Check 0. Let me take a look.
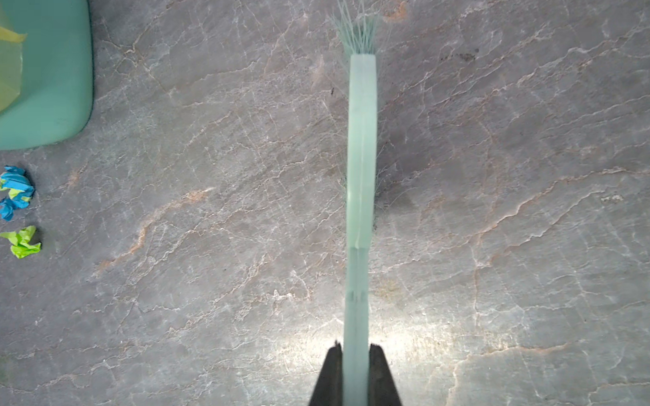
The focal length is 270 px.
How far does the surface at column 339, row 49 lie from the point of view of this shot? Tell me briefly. Approximately 233 millimetres.
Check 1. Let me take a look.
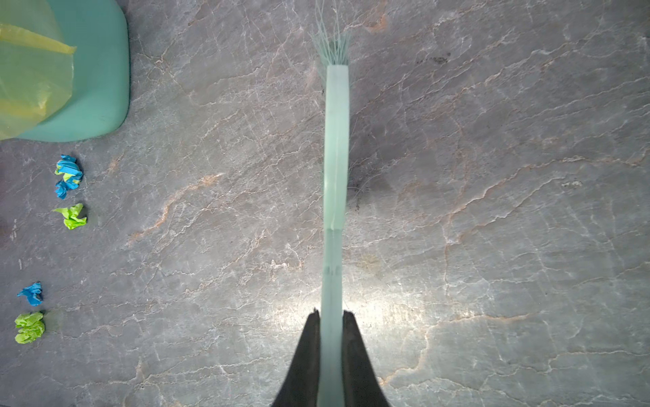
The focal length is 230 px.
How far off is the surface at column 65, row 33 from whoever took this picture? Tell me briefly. 226 millimetres, roughly.
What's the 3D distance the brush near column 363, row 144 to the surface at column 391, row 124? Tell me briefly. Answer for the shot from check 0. ~141 millimetres
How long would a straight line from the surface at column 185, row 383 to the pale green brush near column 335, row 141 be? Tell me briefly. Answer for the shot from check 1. 356 millimetres or so.
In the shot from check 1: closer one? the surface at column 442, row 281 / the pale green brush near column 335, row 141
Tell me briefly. Closer: the pale green brush near column 335, row 141
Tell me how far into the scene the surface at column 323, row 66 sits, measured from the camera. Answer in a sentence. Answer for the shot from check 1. It's about 231 millimetres away.
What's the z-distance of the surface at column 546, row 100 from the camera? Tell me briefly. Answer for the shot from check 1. Roughly 180 millimetres.
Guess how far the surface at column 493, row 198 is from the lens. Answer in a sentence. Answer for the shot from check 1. The surface at column 493, row 198 sits about 190 millimetres away.
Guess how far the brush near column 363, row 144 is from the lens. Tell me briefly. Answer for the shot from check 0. Maybe 90 millimetres.
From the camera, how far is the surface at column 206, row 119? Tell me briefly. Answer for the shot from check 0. 278 millimetres, roughly.
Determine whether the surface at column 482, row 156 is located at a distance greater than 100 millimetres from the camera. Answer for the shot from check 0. yes
